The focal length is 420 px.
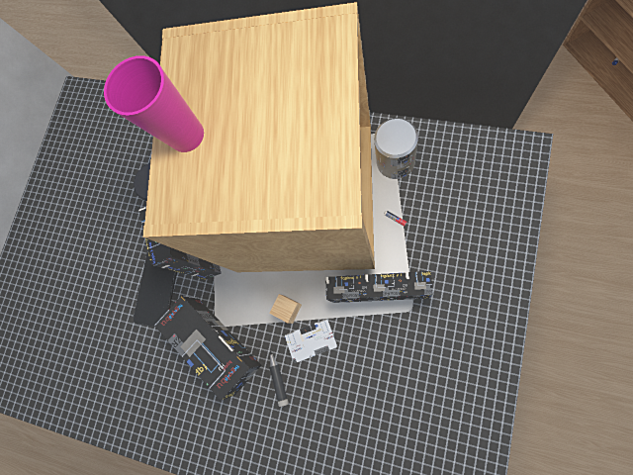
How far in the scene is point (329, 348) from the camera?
756mm

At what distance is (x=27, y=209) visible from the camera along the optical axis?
945 mm

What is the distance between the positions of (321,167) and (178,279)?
48.1 centimetres

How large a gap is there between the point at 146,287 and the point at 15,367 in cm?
33.0

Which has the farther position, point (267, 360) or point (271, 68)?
point (267, 360)

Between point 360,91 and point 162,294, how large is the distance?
21.23 inches

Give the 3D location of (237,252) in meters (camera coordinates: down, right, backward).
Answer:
(0.023, -0.116, -0.615)

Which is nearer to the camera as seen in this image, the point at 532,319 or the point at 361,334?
the point at 361,334

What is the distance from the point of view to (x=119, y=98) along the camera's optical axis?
44.7 centimetres

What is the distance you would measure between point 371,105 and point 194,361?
3.026ft

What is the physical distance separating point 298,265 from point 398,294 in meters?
0.180

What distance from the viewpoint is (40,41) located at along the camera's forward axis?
1.964 m

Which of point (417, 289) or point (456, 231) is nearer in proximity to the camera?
point (417, 289)

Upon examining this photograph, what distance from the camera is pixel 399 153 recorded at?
2.290ft

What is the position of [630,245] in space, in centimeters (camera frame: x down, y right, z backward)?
(2.7, 99.4, -131.9)

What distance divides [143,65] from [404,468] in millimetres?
702

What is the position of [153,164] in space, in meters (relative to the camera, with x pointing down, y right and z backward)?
(-0.093, -0.208, -0.534)

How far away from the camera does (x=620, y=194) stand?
53.44 inches

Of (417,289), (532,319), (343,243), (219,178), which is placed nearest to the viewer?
(219,178)

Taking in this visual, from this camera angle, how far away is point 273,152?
0.507 metres

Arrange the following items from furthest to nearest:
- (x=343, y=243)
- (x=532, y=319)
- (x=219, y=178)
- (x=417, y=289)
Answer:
(x=532, y=319) → (x=417, y=289) → (x=343, y=243) → (x=219, y=178)

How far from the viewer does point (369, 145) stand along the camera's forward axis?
812 millimetres

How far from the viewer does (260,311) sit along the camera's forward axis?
79.5 cm
